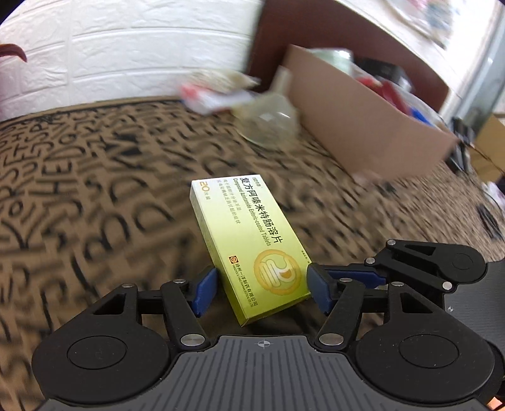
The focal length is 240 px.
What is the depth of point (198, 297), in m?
0.097
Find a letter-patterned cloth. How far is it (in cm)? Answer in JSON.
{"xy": [94, 189], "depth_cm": 17.8}
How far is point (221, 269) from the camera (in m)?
0.143
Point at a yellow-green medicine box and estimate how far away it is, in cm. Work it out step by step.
Location: (252, 234)
Endpoints: (211, 256), (289, 223)
Span in pixels = sqrt((289 - 211)^2 + (256 - 223)^2) = 85 px
Real span ≈ 6.1 cm
Depth = focal length * real span / span in pixels = 240 * 6.1 / 85 = 17.2 cm
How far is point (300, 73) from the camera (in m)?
0.347
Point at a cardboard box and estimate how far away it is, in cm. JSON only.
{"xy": [362, 126], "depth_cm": 27.1}
